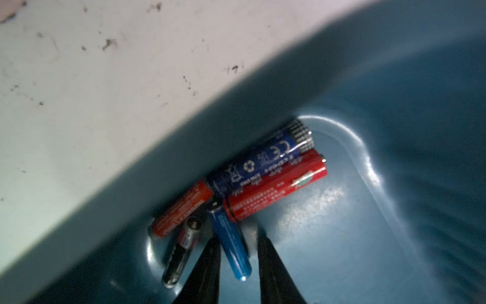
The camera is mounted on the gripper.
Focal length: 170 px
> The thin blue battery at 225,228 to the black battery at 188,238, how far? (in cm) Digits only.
2.0
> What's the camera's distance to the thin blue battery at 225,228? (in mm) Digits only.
84
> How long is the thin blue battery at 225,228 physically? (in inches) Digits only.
1.7
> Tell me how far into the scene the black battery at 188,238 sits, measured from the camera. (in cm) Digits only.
8.7
